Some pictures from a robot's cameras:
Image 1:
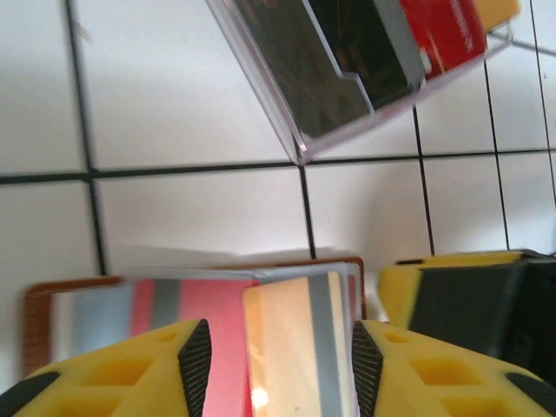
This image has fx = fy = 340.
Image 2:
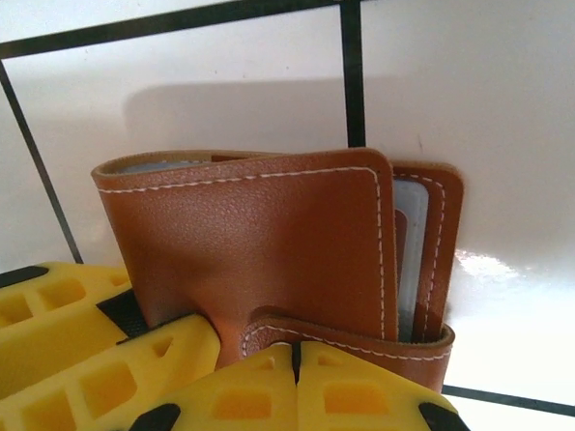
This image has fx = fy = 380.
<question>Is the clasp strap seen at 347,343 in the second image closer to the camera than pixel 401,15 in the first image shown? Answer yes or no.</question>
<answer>Yes</answer>
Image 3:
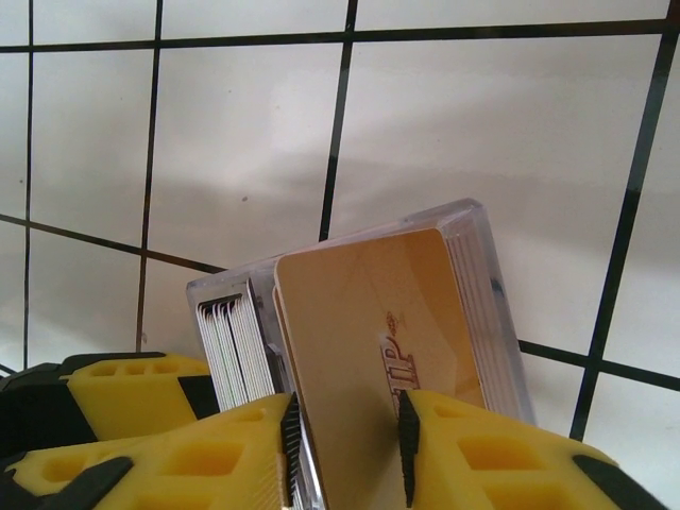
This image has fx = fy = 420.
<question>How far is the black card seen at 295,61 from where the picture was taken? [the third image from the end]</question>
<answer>15.4 cm</answer>
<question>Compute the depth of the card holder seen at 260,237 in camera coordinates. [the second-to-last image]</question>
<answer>8.0 cm</answer>
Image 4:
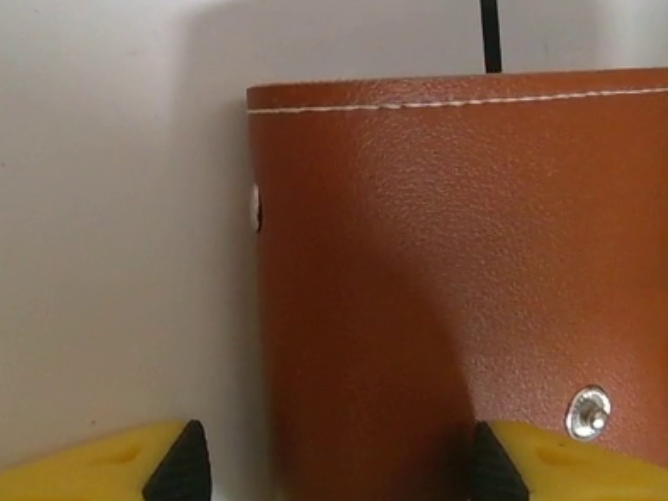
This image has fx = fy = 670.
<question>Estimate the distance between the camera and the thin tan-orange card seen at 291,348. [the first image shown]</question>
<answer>15.8 cm</answer>
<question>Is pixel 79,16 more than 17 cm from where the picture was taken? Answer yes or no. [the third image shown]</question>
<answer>Yes</answer>
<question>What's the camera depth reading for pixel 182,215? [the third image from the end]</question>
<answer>8.3 cm</answer>
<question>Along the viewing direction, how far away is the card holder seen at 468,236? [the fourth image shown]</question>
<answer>8.9 cm</answer>
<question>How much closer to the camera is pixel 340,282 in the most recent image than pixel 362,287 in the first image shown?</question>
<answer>11.7 cm</answer>
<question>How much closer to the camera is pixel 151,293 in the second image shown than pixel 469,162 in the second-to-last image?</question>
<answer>4.4 cm</answer>
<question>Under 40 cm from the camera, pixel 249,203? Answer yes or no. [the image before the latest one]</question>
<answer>Yes</answer>
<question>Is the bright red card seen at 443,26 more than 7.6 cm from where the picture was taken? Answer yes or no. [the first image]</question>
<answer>Yes</answer>
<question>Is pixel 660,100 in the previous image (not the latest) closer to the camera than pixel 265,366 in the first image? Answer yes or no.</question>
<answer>Yes</answer>
